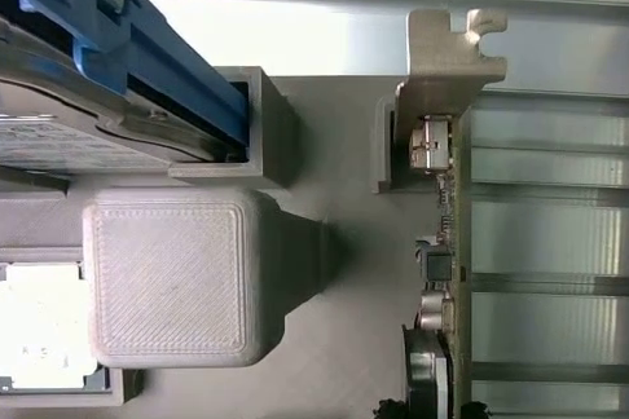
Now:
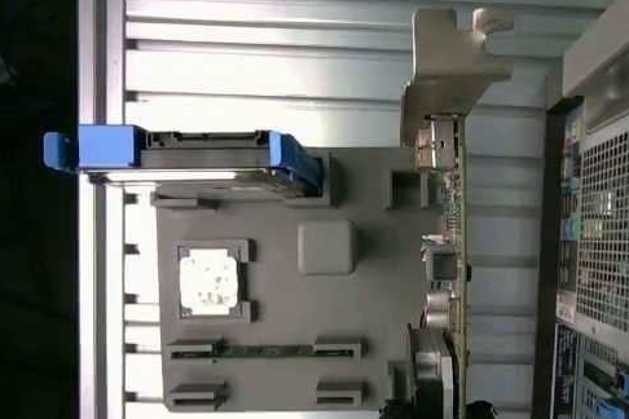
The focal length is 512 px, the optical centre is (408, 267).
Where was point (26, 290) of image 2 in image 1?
out of view
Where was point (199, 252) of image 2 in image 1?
[24, 272]
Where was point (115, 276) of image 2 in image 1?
out of view
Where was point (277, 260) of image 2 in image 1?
hidden
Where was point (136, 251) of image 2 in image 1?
out of view
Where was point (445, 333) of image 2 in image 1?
on the gripper
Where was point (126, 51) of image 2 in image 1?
out of view
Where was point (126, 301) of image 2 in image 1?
out of view
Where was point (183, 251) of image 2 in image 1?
out of view
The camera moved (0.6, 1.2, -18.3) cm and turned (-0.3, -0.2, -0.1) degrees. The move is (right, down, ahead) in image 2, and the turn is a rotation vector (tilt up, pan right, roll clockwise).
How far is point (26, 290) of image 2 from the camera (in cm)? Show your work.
In image 1: out of view, so can't triangulate
Depth ≈ 125.2 cm
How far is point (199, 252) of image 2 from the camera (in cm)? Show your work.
In image 1: (24, 272)
Lens distortion: too large to triangulate
Depth ≈ 38.4 cm
